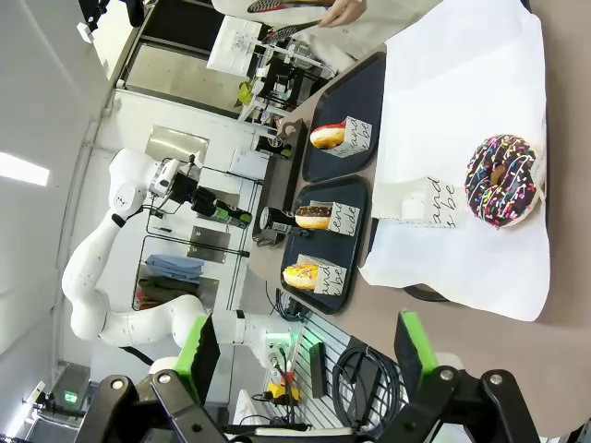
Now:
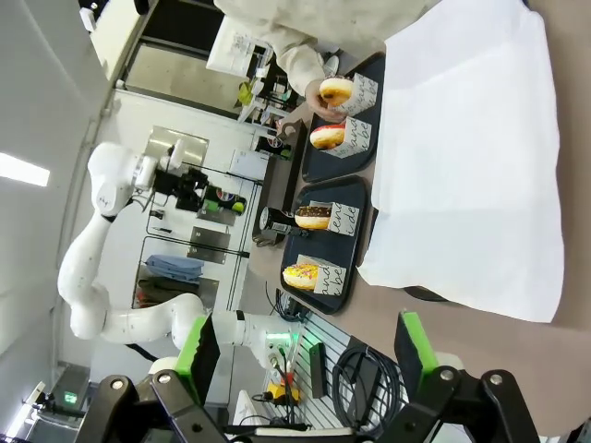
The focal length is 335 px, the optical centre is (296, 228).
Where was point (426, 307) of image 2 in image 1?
[425, 307]
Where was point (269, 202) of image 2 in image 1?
[269, 202]
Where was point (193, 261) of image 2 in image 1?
[193, 261]
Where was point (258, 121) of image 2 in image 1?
[258, 120]
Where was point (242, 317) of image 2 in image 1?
[242, 316]
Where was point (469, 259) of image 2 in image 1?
[469, 259]
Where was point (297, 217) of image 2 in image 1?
[298, 217]
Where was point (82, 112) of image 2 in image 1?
[82, 111]
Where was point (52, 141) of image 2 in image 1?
[52, 141]
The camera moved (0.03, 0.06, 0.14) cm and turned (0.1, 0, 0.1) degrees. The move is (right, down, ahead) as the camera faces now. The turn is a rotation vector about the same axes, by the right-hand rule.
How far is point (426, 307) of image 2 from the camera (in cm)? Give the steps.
In image 1: (425, 307)
Lens distortion: too large to triangulate
Estimated depth ≈ 39.7 cm
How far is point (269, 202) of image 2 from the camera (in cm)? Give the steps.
In image 1: (269, 202)
Lens distortion: small
With the camera's turn undone = (269, 202) rotated by (-0.1, 0, -0.1) degrees = (269, 203)
Shift in y = 203 - 202 = 1 px, too small to triangulate
Estimated depth ≈ 115.6 cm
